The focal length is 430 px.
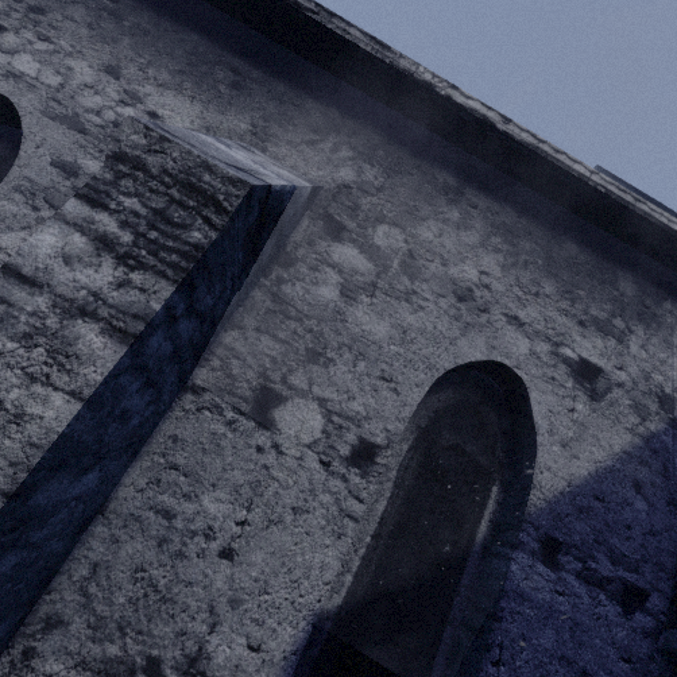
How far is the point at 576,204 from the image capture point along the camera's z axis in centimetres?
379

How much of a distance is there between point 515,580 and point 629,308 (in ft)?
8.12

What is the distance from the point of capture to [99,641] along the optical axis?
2.36 m

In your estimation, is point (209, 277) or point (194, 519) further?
point (194, 519)

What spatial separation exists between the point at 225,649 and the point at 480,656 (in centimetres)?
155

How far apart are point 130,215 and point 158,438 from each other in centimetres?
139

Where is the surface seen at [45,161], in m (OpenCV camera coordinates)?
(-2.11, -1.28, 3.21)

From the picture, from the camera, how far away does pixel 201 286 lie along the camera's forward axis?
2.24m

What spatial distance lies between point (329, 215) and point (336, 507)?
7.18 ft

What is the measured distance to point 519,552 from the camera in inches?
112

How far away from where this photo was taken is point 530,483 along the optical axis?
304 centimetres

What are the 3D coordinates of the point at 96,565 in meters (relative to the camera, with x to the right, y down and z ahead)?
(-1.34, 1.26, 2.47)

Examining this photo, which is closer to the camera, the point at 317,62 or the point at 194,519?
the point at 194,519

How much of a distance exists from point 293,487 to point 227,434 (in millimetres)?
539

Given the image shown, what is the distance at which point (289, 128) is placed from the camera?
3.68 m

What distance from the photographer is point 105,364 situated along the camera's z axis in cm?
178

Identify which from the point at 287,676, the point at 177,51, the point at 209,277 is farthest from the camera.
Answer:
the point at 177,51

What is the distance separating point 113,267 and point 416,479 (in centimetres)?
246

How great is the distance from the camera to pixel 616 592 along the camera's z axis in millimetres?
2870

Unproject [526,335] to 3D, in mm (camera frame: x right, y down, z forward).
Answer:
(1518, -29, 3409)

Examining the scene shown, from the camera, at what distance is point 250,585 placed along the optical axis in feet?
8.37

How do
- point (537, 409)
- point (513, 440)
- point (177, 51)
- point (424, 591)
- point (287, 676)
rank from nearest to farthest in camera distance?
point (287, 676), point (424, 591), point (537, 409), point (513, 440), point (177, 51)

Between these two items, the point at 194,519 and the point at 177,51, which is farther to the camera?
the point at 177,51
